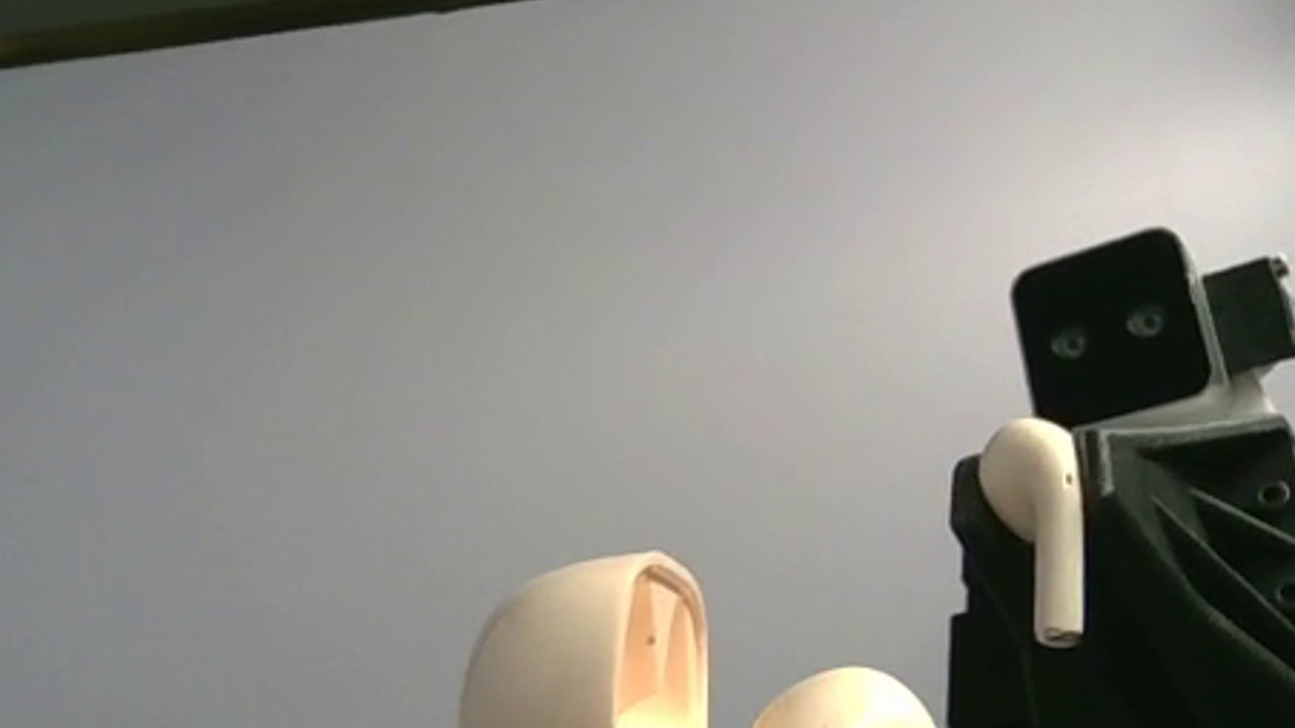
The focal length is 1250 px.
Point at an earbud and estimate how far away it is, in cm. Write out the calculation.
Position in the image: (1027, 457)
Opposite edges: (1025, 419), (1044, 644)
Span in pixels = sqrt((1044 - 1025)**2 + (644 - 419)**2) = 226 px
Real span ~ 3.1 cm
Distance from the camera = focal length * real span / span in pixels = 1250 * 3.1 / 226 = 17.1 cm
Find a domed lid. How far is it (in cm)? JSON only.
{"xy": [588, 672], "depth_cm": 10.8}
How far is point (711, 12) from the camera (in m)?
0.779
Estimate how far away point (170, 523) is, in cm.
70.5
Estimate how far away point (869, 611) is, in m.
0.659
